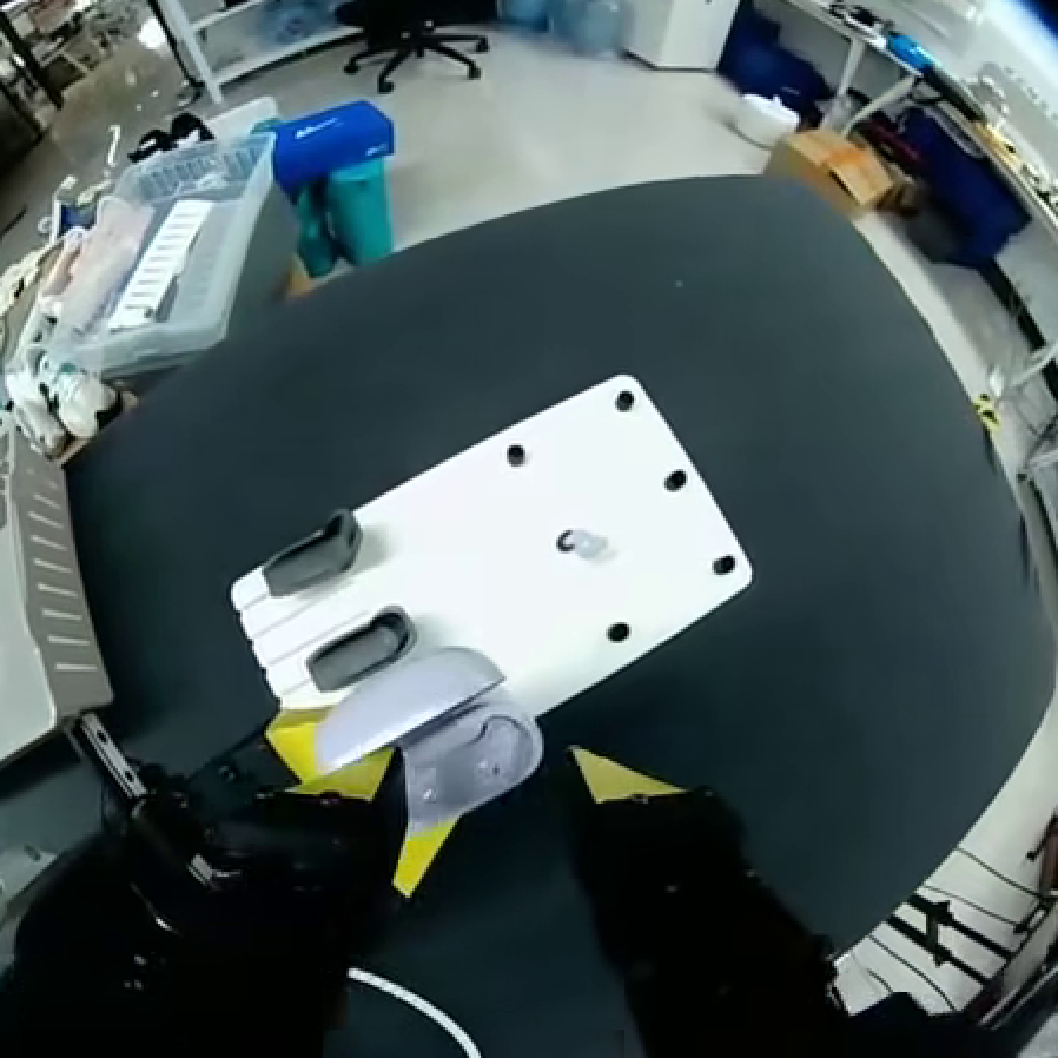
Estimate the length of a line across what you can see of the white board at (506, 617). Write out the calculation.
Actual size ~ 15.7 cm
Edges: (428, 473), (553, 705)
Apparent size = sqrt((553 - 428)**2 + (705 - 473)**2) = 264 px
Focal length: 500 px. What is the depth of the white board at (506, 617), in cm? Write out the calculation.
Depth = focal length * actual size / apparent size = 500 * 15.7 / 264 = 29.7 cm
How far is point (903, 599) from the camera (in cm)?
28.3
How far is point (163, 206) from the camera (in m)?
0.48
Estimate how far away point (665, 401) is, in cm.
30.7
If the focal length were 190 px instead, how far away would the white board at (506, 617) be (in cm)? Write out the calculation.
Depth = focal length * actual size / apparent size = 190 * 15.7 / 264 = 11.3 cm
